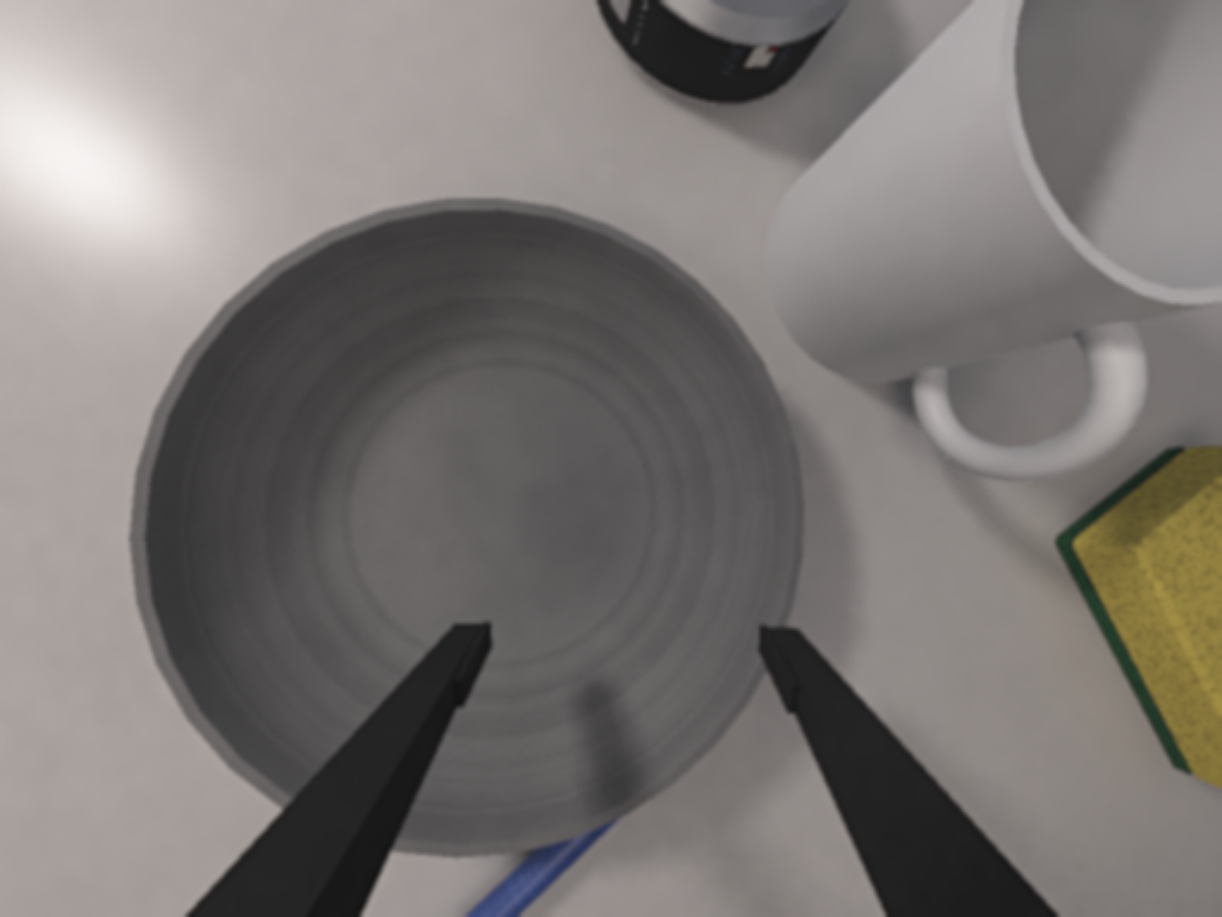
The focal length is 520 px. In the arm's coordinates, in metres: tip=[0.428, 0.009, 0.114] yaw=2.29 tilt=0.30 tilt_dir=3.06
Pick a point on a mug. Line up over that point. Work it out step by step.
Mug: at (982, 230)
Going straight down, the gripper lands at: (593, 592)
Gap right in the picture: about 0.071 m
Gap up in the picture: about 0.090 m
Picture right, in the arm's axes = (cos(yaw), sin(yaw)) = (cos(2.29), sin(2.29)) = (-0.659, 0.752)
Picture up, in the arm's axes = (-sin(yaw), cos(yaw)) = (-0.752, -0.659)
Move = gap right * picture right + gap up * picture up = 0.071 * (-0.659, 0.752) + 0.090 * (-0.752, -0.659) = (-0.114, -0.006) m
Target = tip + move = (0.428, 0.009) + (-0.114, -0.006) = (0.314, 0.003) m
Distance to move = sqrt((-0.114)^2 + (-0.006)^2) = 0.114 m
Already lined up (within 0.02 m)? 0.114 >= 0.02, so no
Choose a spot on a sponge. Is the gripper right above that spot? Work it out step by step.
Sponge: at (1161, 595)
Going straight down, the gripper lands at: (593, 592)
Gap right in the picture: about 0.197 m
Gap up in the picture: about -0.003 m
Picture right, in the arm's axes = (cos(yaw), sin(yaw)) = (cos(2.29), sin(2.29)) = (-0.659, 0.752)
Picture up, in the arm's axes = (-sin(yaw), cos(yaw)) = (-0.752, -0.659)
Move = gap right * picture right + gap up * picture up = 0.197 * (-0.659, 0.752) + (-0.003) * (-0.752, -0.659) = (-0.128, 0.150) m
Target = tip + move = (0.428, 0.009) + (-0.128, 0.150) = (0.300, 0.159) m
Distance to move = sqrt((-0.128)^2 + 0.150^2) = 0.197 m
Lined up (within 0.02 m)? 0.197 >= 0.02, so no
